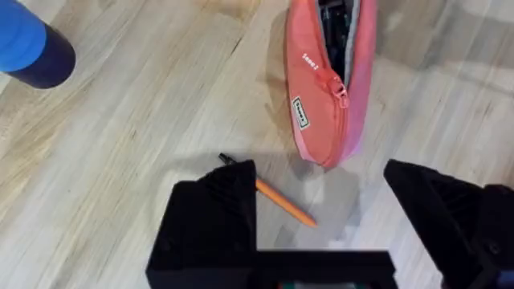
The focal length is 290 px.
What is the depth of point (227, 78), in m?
0.384
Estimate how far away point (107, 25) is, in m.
0.389
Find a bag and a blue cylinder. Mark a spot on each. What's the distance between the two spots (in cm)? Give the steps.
Bag: at (331, 35), depth ≈ 34.6 cm
Blue cylinder: at (36, 50), depth ≈ 31.8 cm
Gap in the image plane ≈ 32.9 cm
Depth gap = 34.6 - 31.8 = 2.8 cm
Distance = sqrt(gap in the image plane^2 + depth gap^2) = sqrt(32.9^2 + 2.8^2) = 33.0 cm
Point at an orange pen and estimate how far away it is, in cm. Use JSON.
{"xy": [267, 189], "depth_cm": 35.8}
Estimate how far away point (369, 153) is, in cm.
37.8
